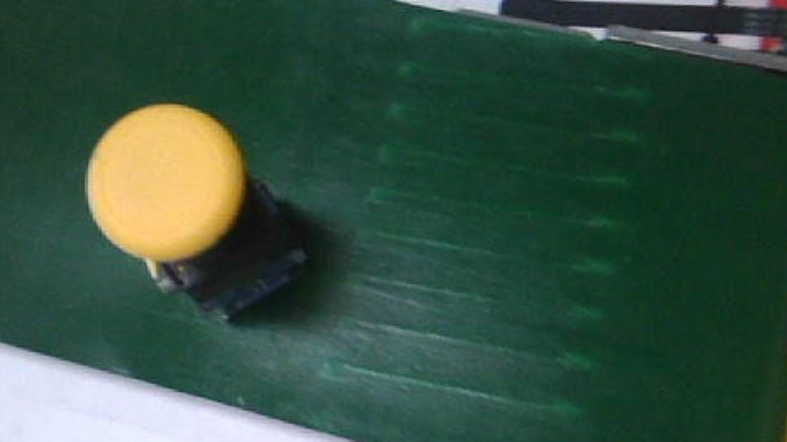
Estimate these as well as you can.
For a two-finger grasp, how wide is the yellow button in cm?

4.1 cm

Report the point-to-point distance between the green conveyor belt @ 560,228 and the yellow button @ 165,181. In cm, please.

12.3 cm

